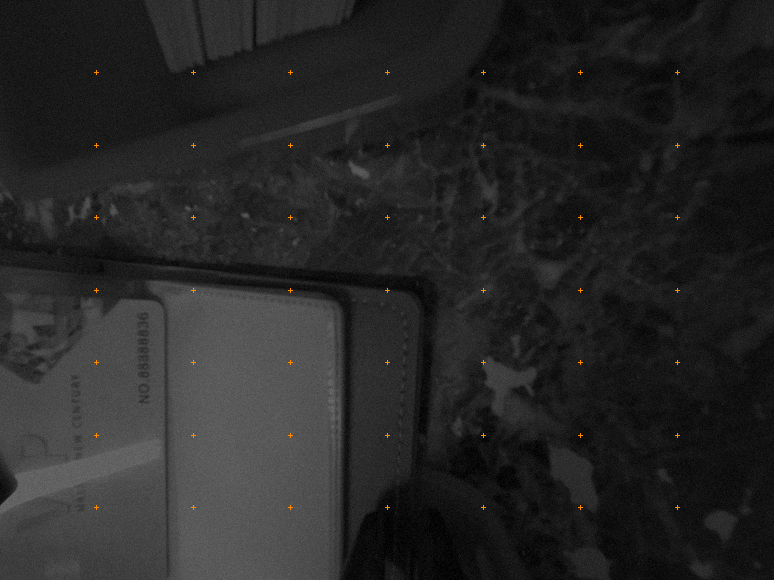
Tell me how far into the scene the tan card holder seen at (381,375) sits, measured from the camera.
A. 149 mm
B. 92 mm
B
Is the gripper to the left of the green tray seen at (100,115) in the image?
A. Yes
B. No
B
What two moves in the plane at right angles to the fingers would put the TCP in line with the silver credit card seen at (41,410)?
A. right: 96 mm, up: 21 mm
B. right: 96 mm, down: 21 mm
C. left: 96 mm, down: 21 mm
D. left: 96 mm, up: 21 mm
D
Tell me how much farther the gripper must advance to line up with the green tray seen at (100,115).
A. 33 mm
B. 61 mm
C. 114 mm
A
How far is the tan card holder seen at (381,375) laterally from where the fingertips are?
left: 3 mm
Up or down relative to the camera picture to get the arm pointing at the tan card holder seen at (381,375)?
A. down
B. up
B
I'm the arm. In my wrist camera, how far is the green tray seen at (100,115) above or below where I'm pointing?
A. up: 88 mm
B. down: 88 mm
A
